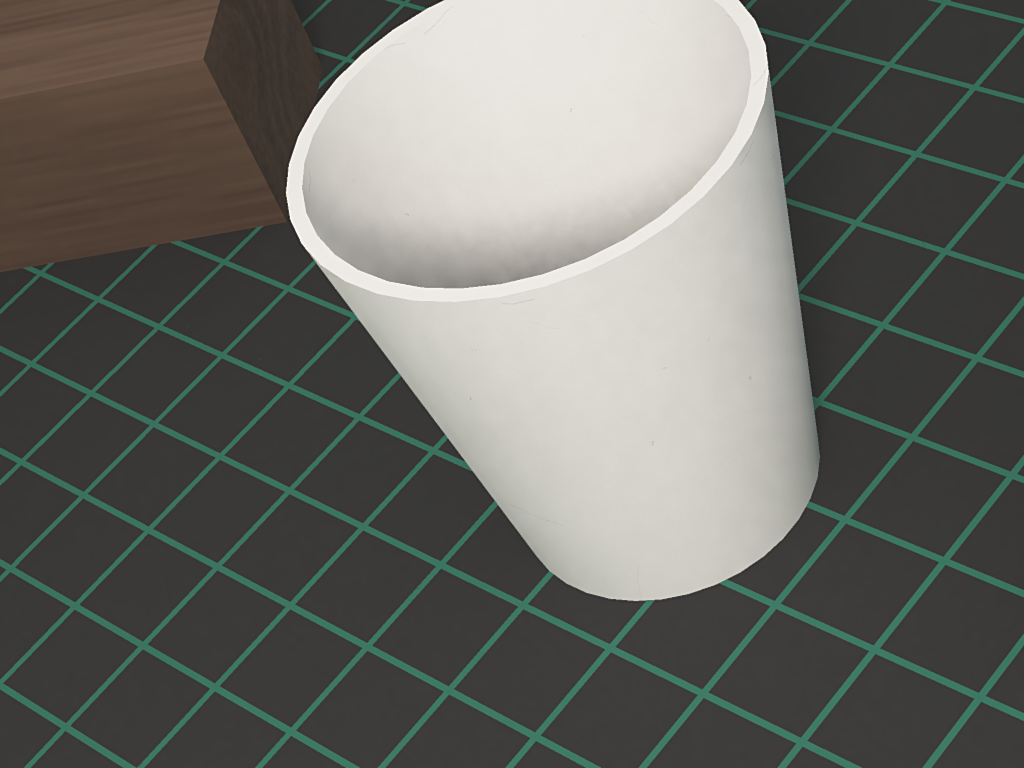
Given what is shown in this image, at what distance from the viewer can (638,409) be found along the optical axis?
433mm

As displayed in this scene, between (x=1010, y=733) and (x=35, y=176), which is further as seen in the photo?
(x=35, y=176)

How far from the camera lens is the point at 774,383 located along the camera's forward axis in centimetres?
45.2

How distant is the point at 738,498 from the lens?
463 mm

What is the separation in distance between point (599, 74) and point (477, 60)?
0.02 m

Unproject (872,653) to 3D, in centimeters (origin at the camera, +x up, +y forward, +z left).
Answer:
(-4.9, 45.5, -6.6)

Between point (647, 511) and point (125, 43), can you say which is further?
point (125, 43)

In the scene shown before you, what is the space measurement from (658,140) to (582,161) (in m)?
0.02

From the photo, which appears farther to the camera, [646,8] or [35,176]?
[35,176]

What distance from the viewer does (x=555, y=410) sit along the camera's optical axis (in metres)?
0.43

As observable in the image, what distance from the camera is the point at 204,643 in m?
0.51

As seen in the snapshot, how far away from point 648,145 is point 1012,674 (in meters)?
0.12

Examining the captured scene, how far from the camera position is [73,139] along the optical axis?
0.58 m

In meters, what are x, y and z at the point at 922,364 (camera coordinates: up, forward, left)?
(0.004, 0.500, -0.082)

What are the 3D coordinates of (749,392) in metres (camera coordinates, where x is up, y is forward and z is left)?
(-0.002, 0.446, -0.042)

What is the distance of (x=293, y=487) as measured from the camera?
0.53 meters

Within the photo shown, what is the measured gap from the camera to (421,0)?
25.33 inches

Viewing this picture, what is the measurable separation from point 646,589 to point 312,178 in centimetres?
10.2

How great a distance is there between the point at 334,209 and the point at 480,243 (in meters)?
0.04

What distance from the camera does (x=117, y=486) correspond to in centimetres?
55.1

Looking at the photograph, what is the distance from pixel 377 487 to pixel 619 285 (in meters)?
0.13
